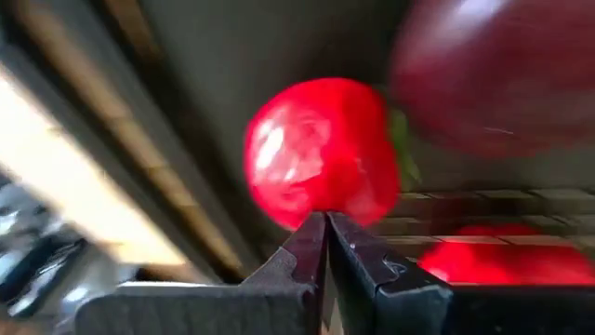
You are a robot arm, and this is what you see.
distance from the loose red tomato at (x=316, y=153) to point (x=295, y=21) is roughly 60 mm
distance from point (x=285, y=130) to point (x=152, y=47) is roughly 87 mm
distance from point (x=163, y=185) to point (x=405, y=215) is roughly 174 mm
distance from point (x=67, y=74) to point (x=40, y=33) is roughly 22 mm
